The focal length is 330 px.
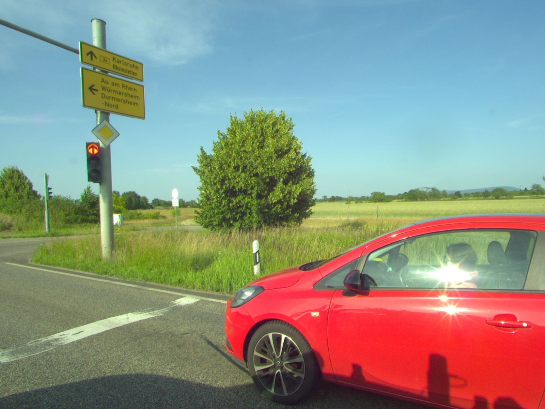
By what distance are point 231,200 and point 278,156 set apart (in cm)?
346

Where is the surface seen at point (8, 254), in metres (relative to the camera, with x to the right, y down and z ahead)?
(-10.01, 1.80, 12.87)

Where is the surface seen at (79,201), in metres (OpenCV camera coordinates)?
(-17.27, -0.22, 30.35)

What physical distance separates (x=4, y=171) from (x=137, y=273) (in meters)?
41.7

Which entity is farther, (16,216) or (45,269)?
(16,216)

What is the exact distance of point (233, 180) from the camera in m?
17.7

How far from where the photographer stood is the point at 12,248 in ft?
47.0

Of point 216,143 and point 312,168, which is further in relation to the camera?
point 312,168

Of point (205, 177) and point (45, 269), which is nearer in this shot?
point (45, 269)

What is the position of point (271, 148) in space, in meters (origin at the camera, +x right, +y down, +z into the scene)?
(-0.03, -2.78, 17.39)

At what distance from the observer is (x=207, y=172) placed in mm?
18283

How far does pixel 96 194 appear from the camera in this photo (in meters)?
30.8

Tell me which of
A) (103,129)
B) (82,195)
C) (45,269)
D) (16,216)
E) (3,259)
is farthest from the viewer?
(82,195)

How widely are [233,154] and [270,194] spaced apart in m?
2.82

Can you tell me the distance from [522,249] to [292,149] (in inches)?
631

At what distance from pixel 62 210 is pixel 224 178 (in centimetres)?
1903

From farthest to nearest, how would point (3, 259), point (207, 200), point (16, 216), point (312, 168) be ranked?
point (16, 216) → point (312, 168) → point (207, 200) → point (3, 259)

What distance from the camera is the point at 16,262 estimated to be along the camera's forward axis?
10595 mm

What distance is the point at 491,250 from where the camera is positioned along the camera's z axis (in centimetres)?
227

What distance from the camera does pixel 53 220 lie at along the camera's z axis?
27.4 metres

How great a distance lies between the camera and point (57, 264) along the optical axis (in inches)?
388

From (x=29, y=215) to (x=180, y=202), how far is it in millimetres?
15168

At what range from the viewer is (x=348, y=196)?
32.2 meters
